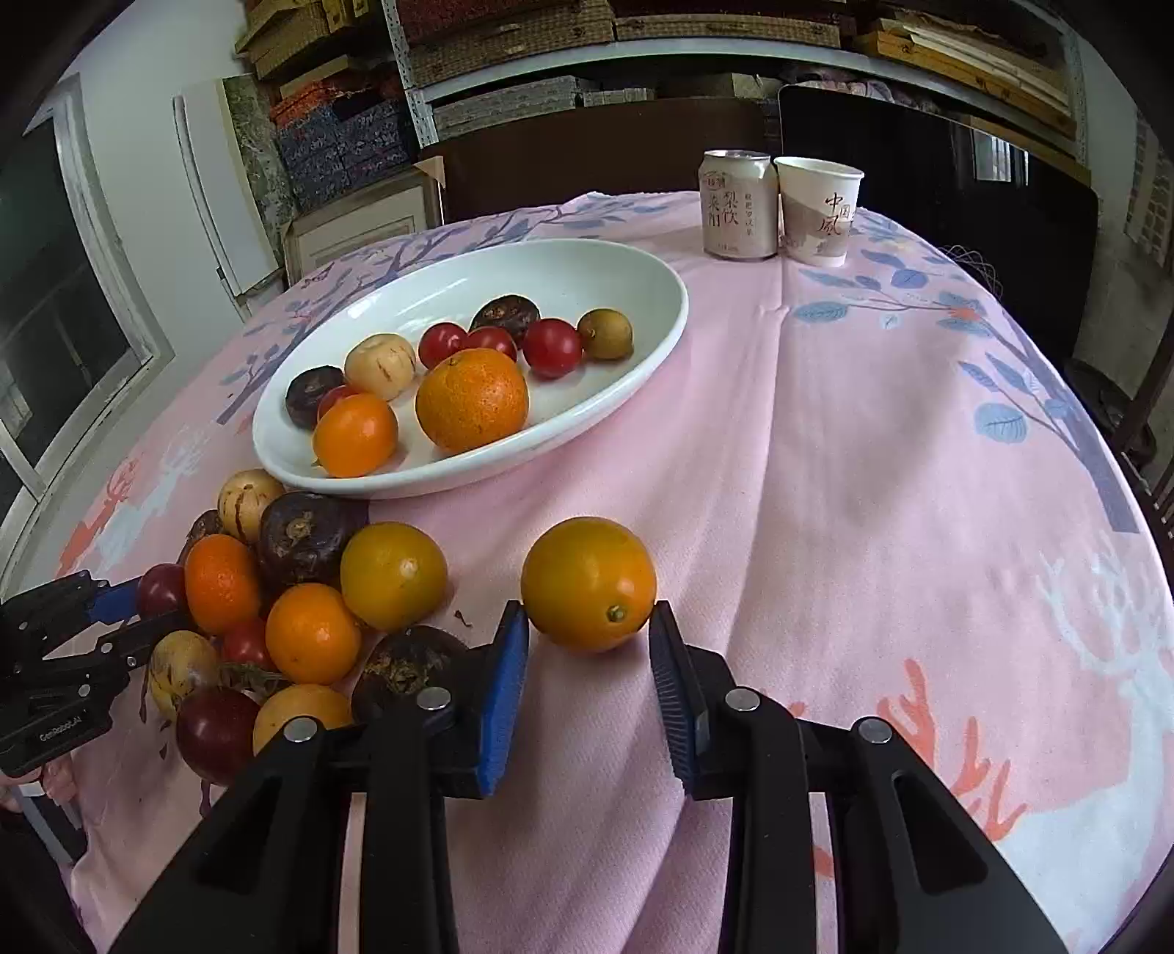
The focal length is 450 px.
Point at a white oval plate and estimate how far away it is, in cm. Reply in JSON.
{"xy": [646, 368], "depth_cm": 16.7}
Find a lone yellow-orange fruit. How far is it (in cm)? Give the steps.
Pixel: (589, 584)
Opposite edges: (520, 584), (657, 584)
Size in pixels = 657 - 520 = 137 px
Real size ≈ 3.5 cm
Distance = focal length · real size / size in pixels = 450 · 3.5 / 137 = 11.5 cm
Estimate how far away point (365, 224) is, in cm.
101.3
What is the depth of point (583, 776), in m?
0.105
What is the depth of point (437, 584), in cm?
14.0
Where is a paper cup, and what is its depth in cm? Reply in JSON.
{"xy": [819, 213], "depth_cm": 25.5}
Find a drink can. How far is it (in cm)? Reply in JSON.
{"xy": [738, 206], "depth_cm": 27.7}
